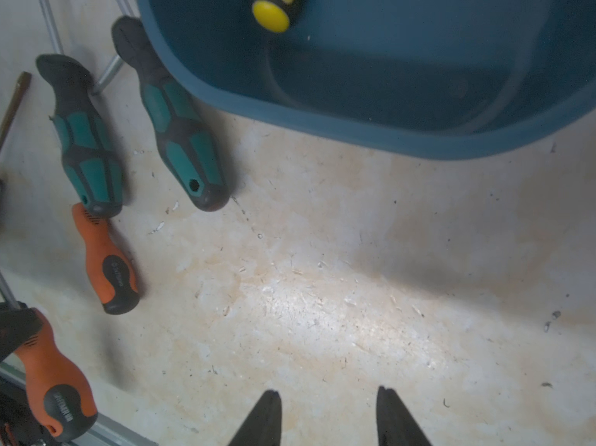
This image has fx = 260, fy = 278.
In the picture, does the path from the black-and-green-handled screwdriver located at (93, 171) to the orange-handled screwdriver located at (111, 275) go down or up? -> down
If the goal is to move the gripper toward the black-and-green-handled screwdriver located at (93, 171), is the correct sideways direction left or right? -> left
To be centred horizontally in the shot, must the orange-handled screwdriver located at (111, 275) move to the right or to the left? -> right
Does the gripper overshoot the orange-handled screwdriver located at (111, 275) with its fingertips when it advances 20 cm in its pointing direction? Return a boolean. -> true
